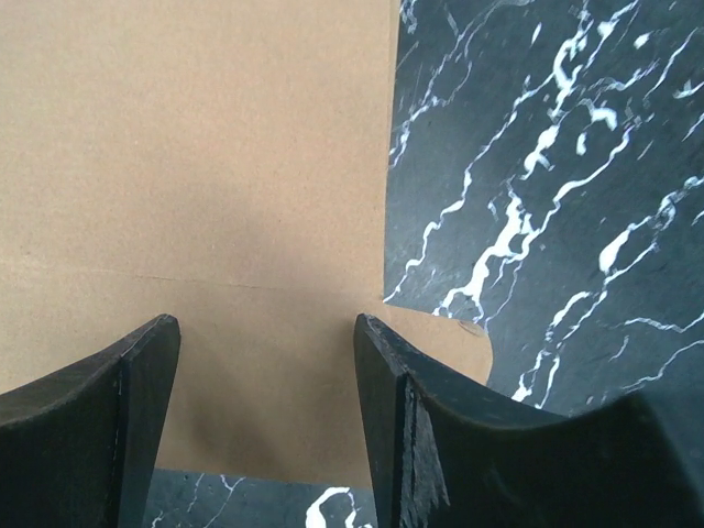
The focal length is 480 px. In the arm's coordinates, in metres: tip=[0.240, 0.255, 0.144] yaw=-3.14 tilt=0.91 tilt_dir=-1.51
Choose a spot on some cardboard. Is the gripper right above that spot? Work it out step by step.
Cardboard: at (103, 162)
Spot straight below the gripper: (270, 320)
Error right in the image ≈ -0.064 m
Error up in the image ≈ 0.060 m
Image right, in the arm's axes = (cos(yaw), sin(yaw)) = (cos(-3.14), sin(-3.14)) = (-1.000, -0.002)
Image up, in the arm's axes = (-sin(yaw), cos(yaw)) = (0.002, -1.000)
Move = error right × image right + error up × image up = -0.064 × (-1.000, -0.002) + 0.060 × (0.002, -1.000) = (0.064, -0.060) m
New position = tip + move = (0.240, 0.255) + (0.064, -0.060) = (0.304, 0.195) m
Distance to move = √(0.064² + (-0.060)²) = 0.088 m
Lined up (within 0.02 m)? 0.088 ≥ 0.02, so no
